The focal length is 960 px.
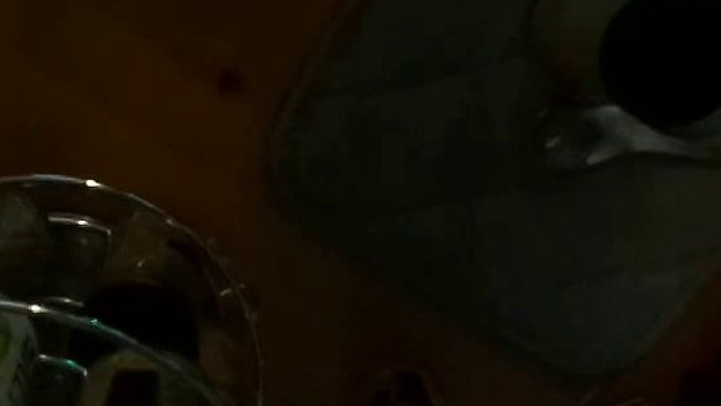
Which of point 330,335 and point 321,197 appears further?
point 330,335

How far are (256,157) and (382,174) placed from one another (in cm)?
5.5

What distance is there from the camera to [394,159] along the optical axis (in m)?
0.421

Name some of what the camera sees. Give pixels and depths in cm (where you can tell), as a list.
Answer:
- circular spice rack [38, 308]
- grey mat [445, 160]: 42.3 cm
- capped jar [674, 58]: 33.3 cm

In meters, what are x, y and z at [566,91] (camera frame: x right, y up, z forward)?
(0.083, 0.045, 0.413)

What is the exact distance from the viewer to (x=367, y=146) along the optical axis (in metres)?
0.417

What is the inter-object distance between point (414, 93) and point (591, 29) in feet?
0.286

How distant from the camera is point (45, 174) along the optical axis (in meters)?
0.404

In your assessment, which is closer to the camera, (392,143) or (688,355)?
(392,143)

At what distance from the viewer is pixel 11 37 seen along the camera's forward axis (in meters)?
0.386

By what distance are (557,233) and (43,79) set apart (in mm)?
232

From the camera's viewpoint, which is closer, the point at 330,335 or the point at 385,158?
the point at 385,158

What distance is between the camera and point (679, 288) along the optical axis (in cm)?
45.9

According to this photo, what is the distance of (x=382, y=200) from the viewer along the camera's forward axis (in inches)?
16.77

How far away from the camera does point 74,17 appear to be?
1.272 feet

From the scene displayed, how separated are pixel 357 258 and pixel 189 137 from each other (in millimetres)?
93

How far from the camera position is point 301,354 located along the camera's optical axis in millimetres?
452

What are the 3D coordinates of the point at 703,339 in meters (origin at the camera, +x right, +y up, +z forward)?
(0.161, -0.066, 0.478)
